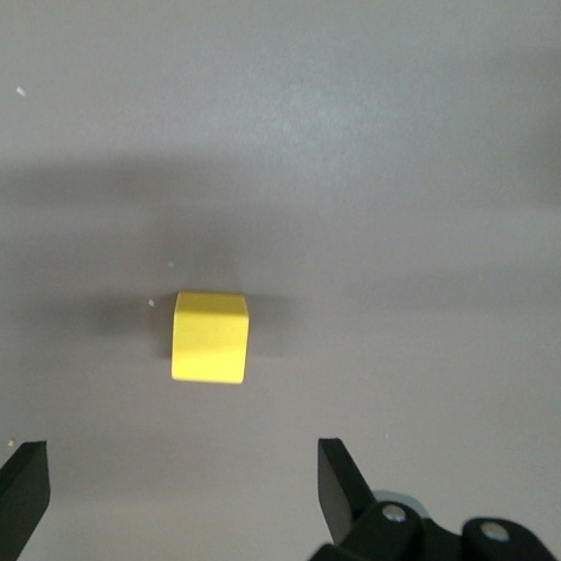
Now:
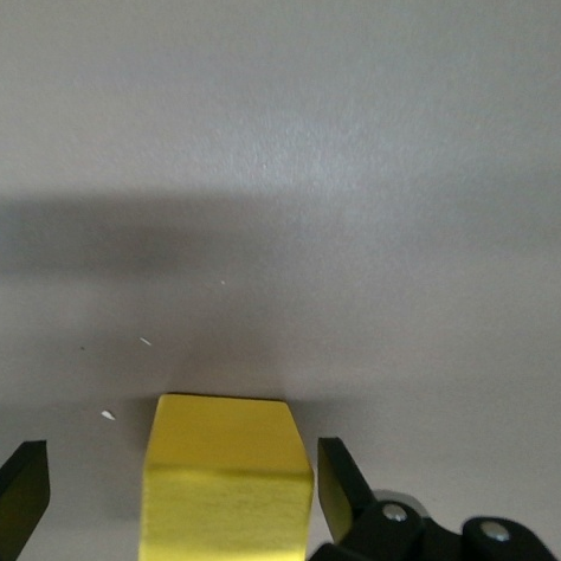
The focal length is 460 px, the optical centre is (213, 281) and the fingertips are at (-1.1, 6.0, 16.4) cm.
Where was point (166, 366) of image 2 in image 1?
[181, 273]
